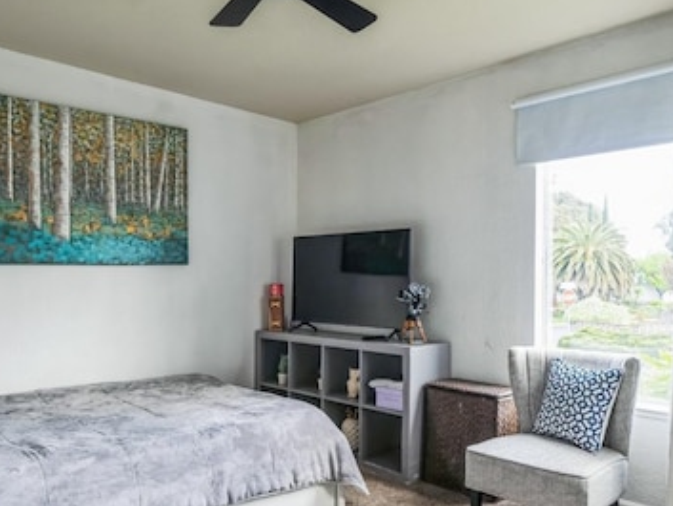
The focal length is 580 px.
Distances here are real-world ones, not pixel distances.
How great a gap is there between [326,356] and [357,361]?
0.26 meters

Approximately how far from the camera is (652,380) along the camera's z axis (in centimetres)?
279

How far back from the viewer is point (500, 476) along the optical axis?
94.5 inches

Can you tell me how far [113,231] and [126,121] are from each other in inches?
28.1

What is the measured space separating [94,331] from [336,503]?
1878mm

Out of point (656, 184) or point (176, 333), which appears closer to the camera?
point (656, 184)

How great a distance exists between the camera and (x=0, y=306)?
3357 millimetres

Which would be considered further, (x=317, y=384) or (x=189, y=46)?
(x=317, y=384)

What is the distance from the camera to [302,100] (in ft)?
13.8

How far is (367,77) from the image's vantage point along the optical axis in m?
3.72

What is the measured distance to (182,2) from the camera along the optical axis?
9.20 feet

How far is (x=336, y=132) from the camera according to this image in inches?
177

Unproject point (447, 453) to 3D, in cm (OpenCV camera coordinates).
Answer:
(64, 115, 317)

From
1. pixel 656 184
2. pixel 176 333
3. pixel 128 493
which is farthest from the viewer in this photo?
pixel 176 333

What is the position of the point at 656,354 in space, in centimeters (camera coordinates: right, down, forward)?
(163, 51, 279)

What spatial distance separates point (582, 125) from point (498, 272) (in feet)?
3.02

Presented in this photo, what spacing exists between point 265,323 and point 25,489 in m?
2.59

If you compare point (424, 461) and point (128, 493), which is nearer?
point (128, 493)

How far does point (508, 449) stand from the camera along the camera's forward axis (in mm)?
2481

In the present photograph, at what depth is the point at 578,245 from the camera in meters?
3.14

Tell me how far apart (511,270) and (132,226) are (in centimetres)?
240

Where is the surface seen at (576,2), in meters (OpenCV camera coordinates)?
(1.11, -1.13, 2.68)

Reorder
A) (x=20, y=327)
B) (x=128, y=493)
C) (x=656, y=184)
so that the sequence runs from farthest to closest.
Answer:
(x=20, y=327), (x=656, y=184), (x=128, y=493)
